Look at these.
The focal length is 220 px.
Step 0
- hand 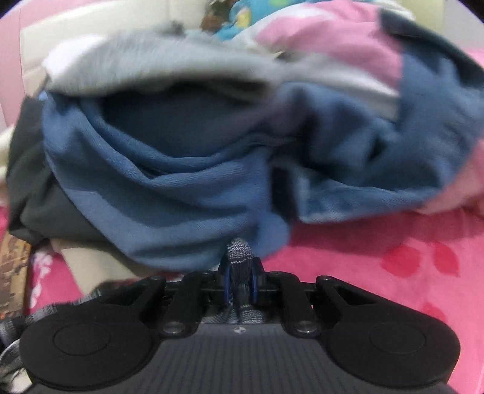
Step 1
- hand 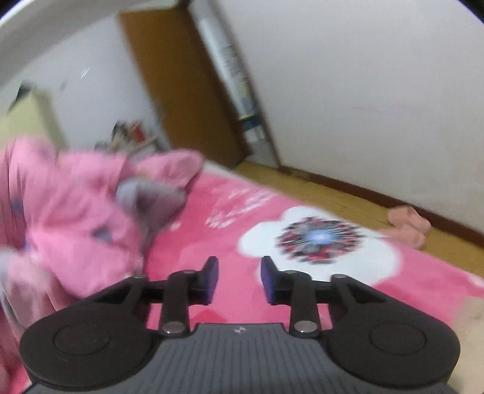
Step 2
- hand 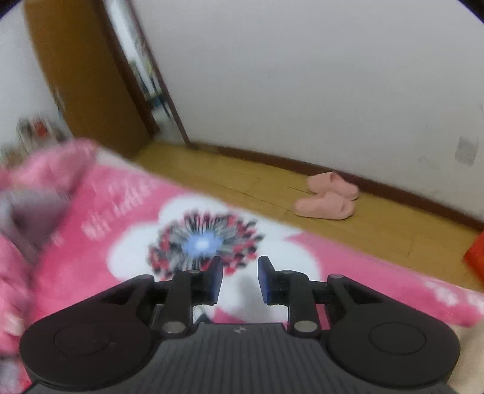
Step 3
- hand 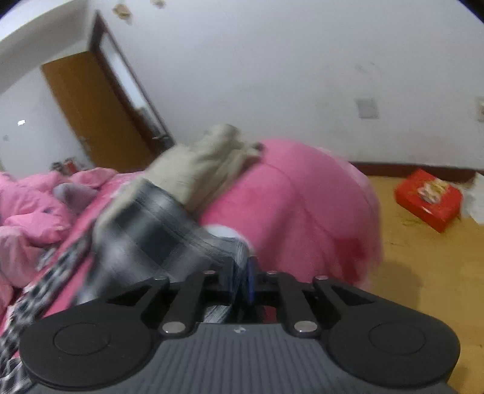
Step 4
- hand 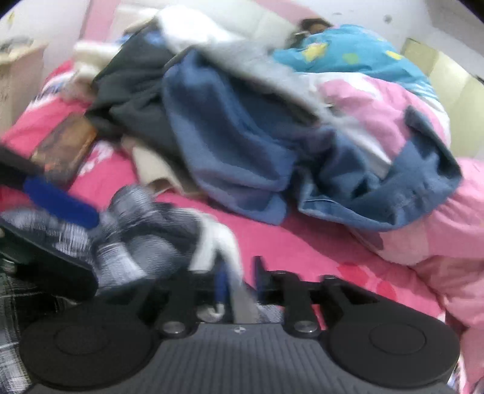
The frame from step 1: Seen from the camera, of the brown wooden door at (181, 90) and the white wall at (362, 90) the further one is the brown wooden door.
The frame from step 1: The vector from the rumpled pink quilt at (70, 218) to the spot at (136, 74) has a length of 203.9 cm.
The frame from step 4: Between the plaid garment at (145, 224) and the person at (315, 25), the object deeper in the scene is the person.
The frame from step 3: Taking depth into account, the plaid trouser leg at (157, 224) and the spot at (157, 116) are 197.3 cm apart.
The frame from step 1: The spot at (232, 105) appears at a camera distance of 230.6 cm.
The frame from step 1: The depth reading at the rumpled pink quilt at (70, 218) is 38.2 cm.
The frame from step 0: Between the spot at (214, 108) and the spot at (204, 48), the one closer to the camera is the spot at (204, 48).
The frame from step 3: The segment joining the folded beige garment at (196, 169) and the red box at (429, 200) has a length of 79.6 cm.
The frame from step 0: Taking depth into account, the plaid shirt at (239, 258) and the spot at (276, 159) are 7.5 cm apart.
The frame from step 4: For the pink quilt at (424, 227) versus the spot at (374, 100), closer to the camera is the pink quilt at (424, 227).
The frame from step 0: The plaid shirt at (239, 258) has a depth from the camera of 11.7 cm.
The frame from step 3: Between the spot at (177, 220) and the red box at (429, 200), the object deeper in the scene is the red box at (429, 200).
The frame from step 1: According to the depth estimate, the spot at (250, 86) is 157.9 cm from the camera.
